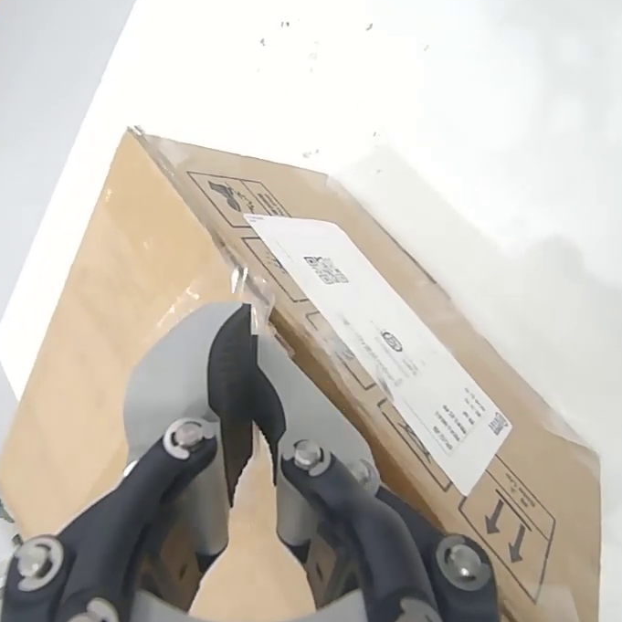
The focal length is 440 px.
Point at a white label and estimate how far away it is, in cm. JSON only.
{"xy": [455, 418], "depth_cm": 16.6}
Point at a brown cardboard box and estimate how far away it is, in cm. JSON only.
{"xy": [166, 241], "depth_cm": 16.6}
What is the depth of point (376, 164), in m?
0.281
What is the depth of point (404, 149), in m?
0.269
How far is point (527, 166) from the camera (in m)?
0.233
